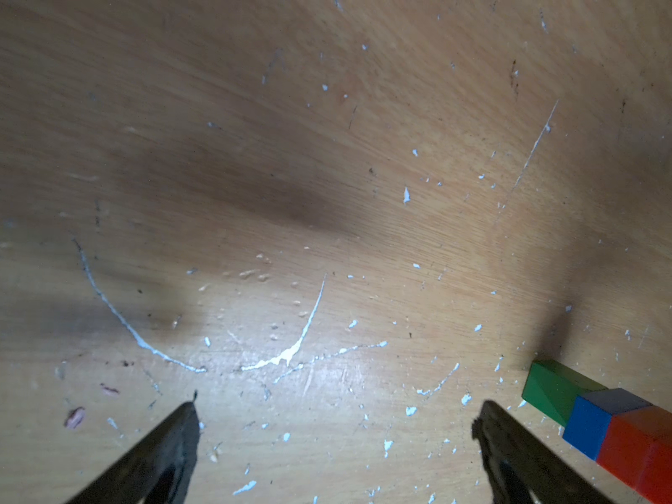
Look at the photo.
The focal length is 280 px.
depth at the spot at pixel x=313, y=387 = 154 millimeters
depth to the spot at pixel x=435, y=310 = 178 millimeters
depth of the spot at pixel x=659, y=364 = 345 millimeters
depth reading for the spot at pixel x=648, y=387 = 346 millimeters
